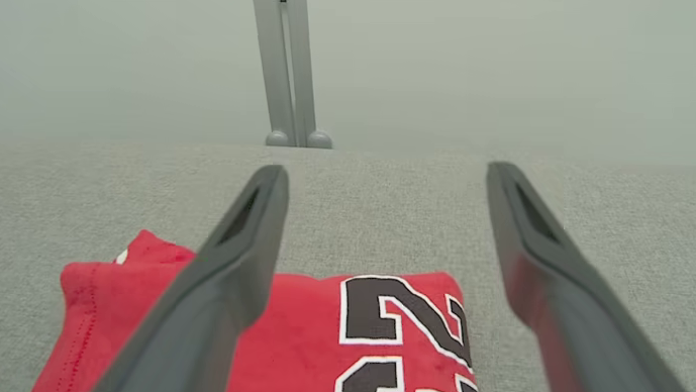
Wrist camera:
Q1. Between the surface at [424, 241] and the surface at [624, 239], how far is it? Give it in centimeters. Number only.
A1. 14.3

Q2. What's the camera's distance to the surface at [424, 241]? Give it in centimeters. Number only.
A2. 35.2

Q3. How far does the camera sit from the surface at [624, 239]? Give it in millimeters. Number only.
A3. 351

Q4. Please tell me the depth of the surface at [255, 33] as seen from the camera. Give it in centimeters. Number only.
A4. 75.0

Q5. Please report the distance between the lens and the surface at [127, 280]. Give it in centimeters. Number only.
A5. 26.4

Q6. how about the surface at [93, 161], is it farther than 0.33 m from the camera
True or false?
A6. True.

